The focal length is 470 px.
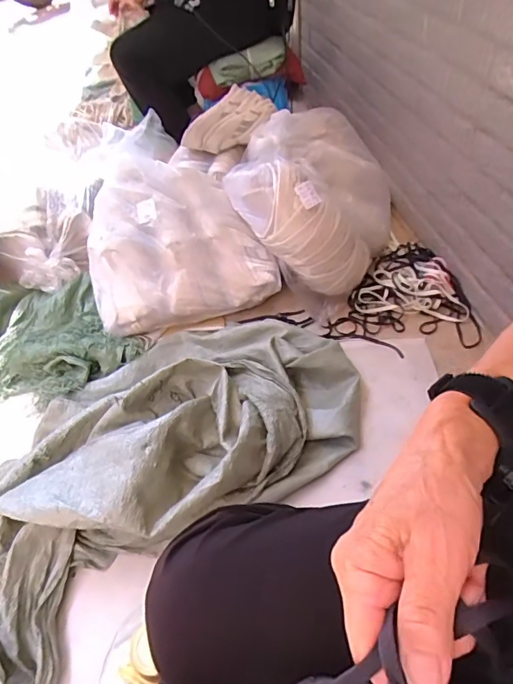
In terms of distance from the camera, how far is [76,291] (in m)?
1.166

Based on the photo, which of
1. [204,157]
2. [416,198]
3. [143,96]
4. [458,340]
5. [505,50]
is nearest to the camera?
[505,50]

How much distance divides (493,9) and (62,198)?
0.989 metres

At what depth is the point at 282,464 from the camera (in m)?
0.783

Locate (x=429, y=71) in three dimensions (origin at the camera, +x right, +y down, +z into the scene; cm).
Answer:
(38.0, -59.4, 103.1)

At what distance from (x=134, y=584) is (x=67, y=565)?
0.372ft

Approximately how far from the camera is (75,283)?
3.836 feet

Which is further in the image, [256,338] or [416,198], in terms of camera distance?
[416,198]

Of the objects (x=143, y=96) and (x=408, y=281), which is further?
(x=143, y=96)

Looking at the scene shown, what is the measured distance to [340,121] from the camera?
1.174 metres

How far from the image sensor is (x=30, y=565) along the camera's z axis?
69.3cm

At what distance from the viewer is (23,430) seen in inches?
37.58

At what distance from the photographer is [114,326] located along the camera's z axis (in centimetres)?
102.9

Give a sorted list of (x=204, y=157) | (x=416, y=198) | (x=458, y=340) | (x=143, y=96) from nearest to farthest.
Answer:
1. (x=458, y=340)
2. (x=416, y=198)
3. (x=204, y=157)
4. (x=143, y=96)

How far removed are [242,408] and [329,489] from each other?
0.637 ft

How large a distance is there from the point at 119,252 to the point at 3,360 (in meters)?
0.346

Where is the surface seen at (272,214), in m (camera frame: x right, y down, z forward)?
(0.034, -0.270, 0.991)

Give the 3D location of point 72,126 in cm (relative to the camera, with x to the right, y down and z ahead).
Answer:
(-69.8, -81.6, 178.0)

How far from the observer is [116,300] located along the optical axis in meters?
1.022

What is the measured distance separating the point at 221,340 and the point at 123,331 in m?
0.220

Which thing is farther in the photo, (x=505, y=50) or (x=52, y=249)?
(x=52, y=249)

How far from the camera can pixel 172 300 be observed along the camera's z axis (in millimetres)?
1030

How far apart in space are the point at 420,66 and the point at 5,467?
1.187 meters
